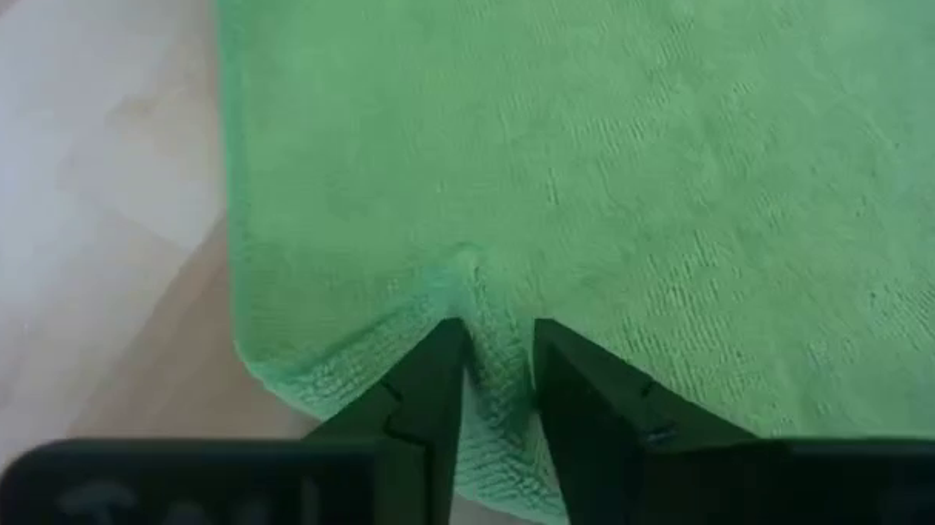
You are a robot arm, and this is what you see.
### Q: lateral offset of the cloth at pixel (618, 153) from the end effector's fingertips.
(A) 4.0cm to the left
(B) 4.0cm to the right
(B) 4.0cm to the right

### Along the gripper's pointing direction, would the cloth at pixel (618, 153) lie beyond a 13cm advance?
(A) No
(B) Yes
(A) No

### Do the fingers need to come up or go down in the wrist cam's view to aim at the cloth at pixel (618, 153)?
(A) down
(B) up
(B) up

